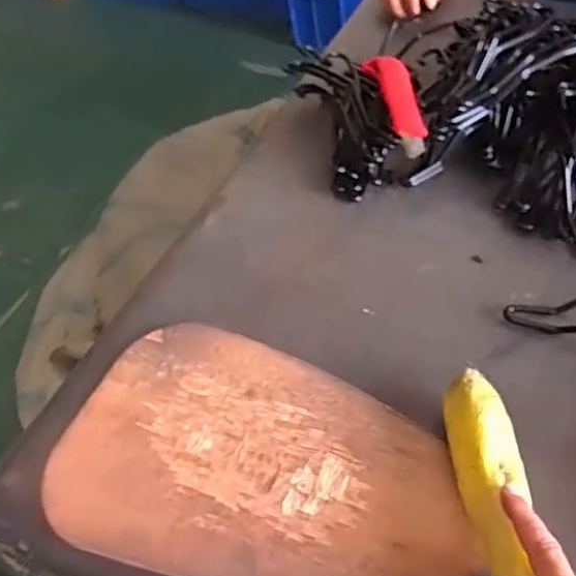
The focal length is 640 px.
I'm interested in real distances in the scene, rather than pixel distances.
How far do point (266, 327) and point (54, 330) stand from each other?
27.03 inches

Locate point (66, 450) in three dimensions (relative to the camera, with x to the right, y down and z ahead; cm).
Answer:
(-18.6, 13.8, 56.4)

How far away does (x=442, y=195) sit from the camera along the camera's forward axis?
0.697m

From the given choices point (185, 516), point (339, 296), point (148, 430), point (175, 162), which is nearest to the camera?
point (185, 516)

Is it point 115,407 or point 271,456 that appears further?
point 115,407

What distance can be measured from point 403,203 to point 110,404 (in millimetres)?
368

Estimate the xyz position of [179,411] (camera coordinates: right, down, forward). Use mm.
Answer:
(-94, 108, 572)

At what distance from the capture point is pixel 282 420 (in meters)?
0.551

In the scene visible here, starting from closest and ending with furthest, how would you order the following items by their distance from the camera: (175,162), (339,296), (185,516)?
(185,516) < (339,296) < (175,162)

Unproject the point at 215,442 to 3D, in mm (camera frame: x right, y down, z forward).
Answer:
(-60, 130, 547)

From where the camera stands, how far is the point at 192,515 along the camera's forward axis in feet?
1.669

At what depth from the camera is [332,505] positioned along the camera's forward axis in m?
0.499

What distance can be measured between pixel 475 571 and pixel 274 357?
248mm

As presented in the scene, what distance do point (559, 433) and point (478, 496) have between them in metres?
0.119

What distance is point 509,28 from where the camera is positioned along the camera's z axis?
0.743m

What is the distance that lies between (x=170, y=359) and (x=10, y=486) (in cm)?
16.6

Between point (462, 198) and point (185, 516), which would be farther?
point (462, 198)

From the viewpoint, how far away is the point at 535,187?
67.4 centimetres

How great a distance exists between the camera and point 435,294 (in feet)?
2.035

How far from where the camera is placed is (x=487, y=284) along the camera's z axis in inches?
24.27

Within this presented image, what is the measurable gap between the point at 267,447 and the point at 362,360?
120mm

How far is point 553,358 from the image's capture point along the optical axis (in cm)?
55.3

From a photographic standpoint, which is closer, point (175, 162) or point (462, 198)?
point (462, 198)
